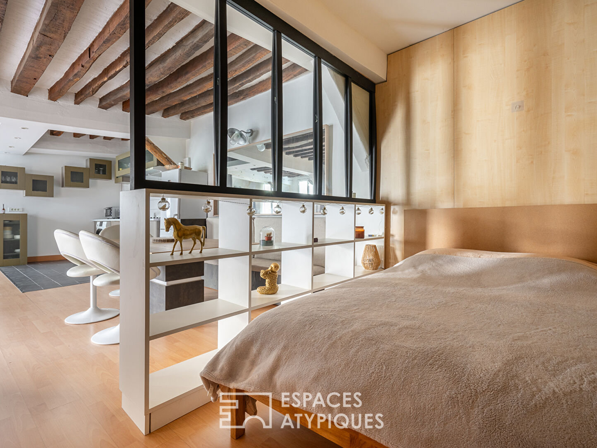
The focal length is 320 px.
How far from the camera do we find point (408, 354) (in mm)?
979

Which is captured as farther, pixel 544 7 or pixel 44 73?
pixel 44 73

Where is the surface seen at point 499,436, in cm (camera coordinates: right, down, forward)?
(48, 50, 74)

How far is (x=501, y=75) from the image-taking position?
100 inches

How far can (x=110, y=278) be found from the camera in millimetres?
2768

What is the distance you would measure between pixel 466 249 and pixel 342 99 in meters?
1.76

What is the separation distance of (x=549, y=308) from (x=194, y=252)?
184cm

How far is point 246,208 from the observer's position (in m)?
2.01

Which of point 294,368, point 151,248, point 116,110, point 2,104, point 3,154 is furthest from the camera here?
point 3,154

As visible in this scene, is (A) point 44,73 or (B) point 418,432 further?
(A) point 44,73

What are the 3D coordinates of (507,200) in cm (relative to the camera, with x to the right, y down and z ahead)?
(169, -19, 253)

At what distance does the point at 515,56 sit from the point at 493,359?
2.59m

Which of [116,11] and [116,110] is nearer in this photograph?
[116,11]

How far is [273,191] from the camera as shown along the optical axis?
2.35 m

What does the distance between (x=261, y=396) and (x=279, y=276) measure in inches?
80.8

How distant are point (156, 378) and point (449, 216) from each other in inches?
101

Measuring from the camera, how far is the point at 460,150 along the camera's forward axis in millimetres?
2787

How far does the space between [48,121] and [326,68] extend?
155 inches

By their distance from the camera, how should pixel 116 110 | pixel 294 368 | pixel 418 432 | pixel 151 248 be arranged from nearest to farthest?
1. pixel 418 432
2. pixel 294 368
3. pixel 151 248
4. pixel 116 110

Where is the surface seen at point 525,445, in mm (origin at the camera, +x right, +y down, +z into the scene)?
(514, 501, 710)

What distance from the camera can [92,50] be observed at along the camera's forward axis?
10.3 ft

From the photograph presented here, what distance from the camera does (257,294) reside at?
232 cm

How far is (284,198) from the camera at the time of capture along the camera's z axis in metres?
2.31
